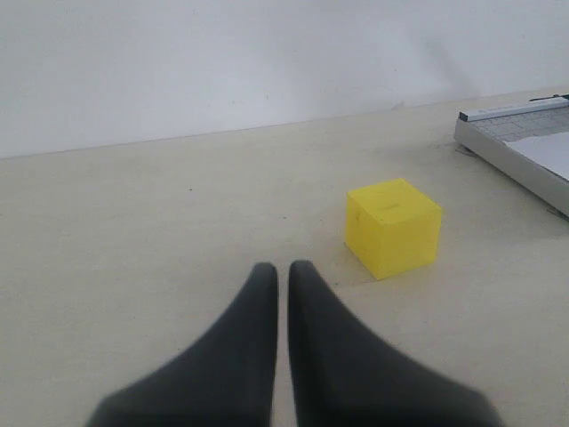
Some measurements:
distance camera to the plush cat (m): Not in frame.
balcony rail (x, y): Balcony rail not visible.
